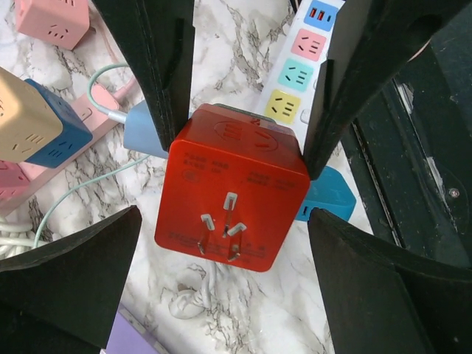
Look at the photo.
### If a pointer moved straight across the picture from left to right, would it pass the red cube socket before the pink charger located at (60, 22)?
no

### Printed on a clear overhead transparency and flipped over, which side of the pink charger would the red cube socket show up on, left or right?
left

### Does the red cube socket fall short of being as far from the camera as the pink charger?
yes

### Under the rule 'ignore the pink charger unless it is the nearer of it and the red cube socket to the lens', is the pink charger ignored?
yes

